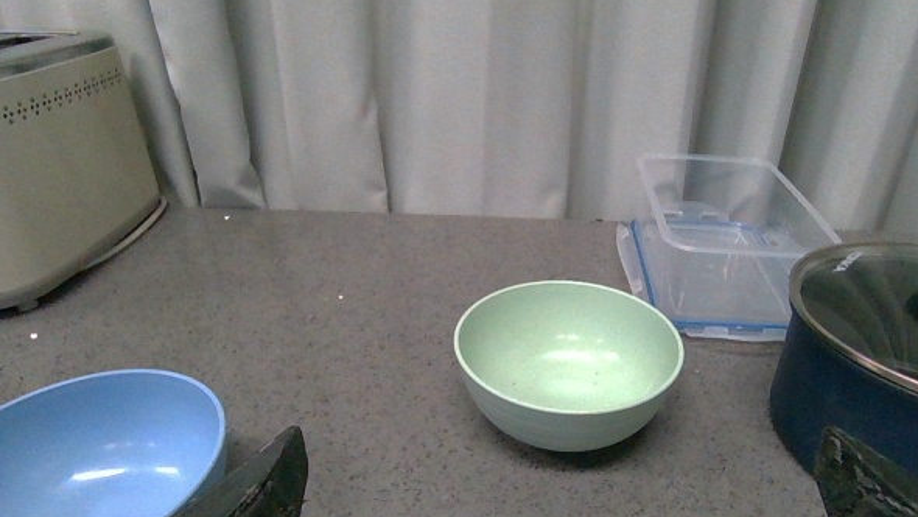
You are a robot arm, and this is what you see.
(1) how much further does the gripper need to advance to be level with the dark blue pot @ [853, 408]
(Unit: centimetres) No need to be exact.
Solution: 17 centimetres
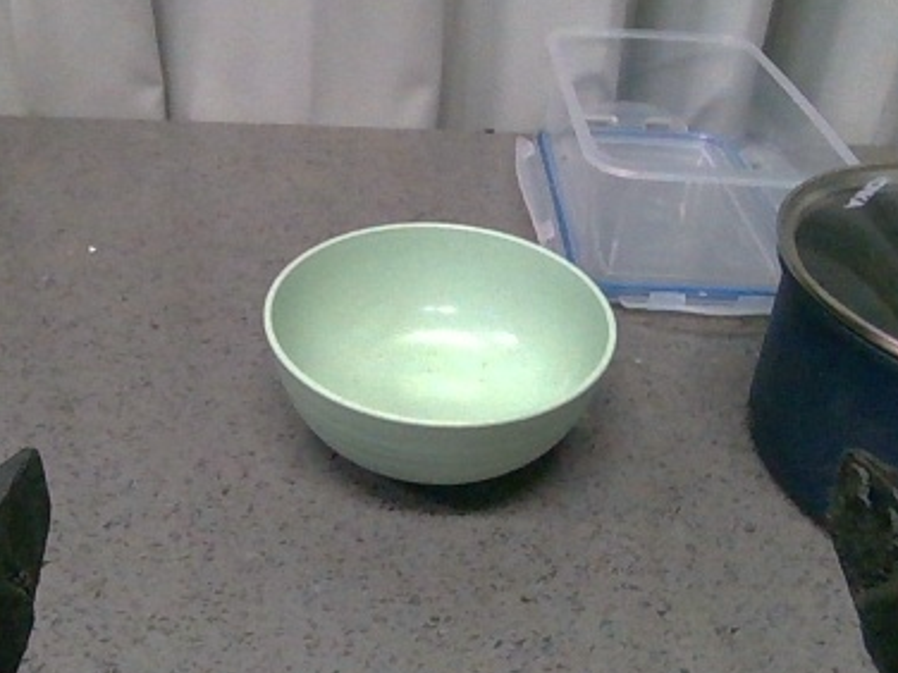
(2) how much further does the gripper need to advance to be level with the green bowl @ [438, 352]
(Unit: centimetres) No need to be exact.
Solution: 27 centimetres
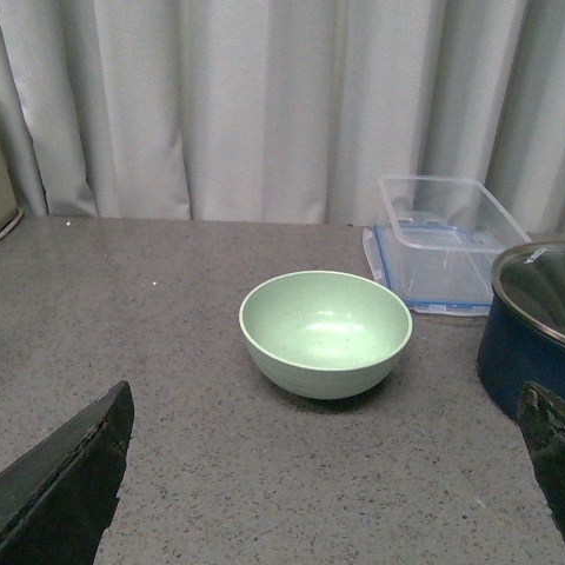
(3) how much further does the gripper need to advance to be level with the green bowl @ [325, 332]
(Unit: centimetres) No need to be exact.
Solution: 27 centimetres
